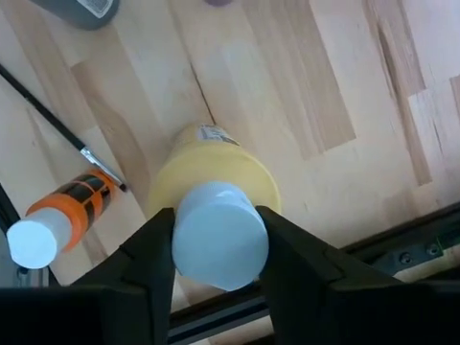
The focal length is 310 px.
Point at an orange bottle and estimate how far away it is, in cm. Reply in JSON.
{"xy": [49, 231], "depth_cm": 15.7}
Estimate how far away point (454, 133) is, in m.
0.234
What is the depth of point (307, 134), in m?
0.238
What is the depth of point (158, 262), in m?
0.070
